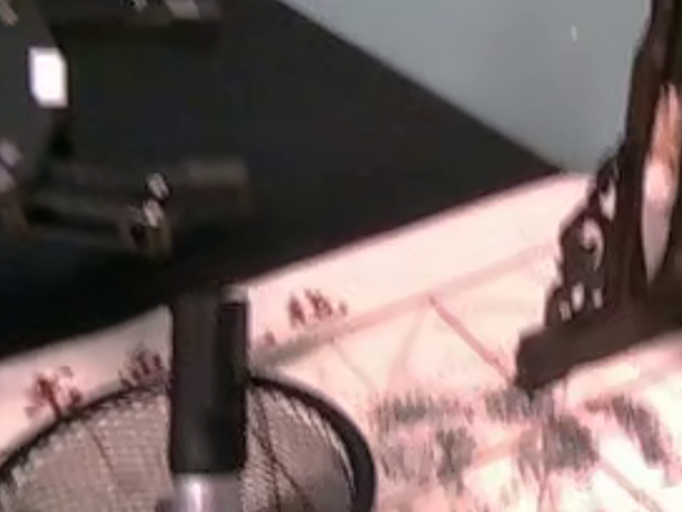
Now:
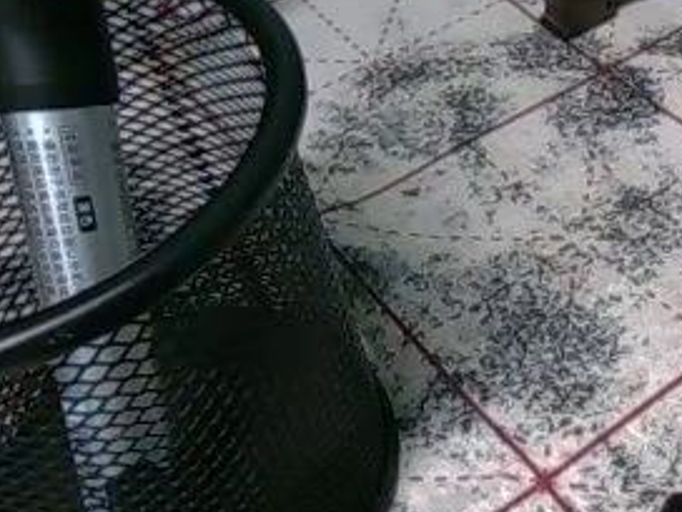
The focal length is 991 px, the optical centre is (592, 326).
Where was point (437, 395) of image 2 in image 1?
out of view
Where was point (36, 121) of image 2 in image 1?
[199, 485]
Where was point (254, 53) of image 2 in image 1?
[340, 451]
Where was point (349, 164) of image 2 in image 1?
hidden
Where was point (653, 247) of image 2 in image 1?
out of view
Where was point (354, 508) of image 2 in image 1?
out of view
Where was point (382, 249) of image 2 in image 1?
out of view
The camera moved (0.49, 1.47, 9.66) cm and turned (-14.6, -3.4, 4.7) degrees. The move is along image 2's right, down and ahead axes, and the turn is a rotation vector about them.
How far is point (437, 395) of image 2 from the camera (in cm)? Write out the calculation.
Same point in image 1: out of view, so can't triangulate
Estimated depth ≈ 22.0 cm
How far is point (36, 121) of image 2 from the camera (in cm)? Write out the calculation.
Same point in image 1: (199, 485)
Lens distortion: small
Corrected for the turn = (199, 485) rotated by (14.6, 3.4, -4.7) degrees = (273, 259)
Shift in x = 273 − 36 = 237 px
Pixels from centre = 273 − 592 = -319 px
Depth = (focal length × move right − pixels from centre × move ahead) / shift = (991 × 0.49 − (-319) × 9.66) / 237 = (485.59 − (-3081.54)) / 237 = 3567.13 / 237 = 15.1 cm
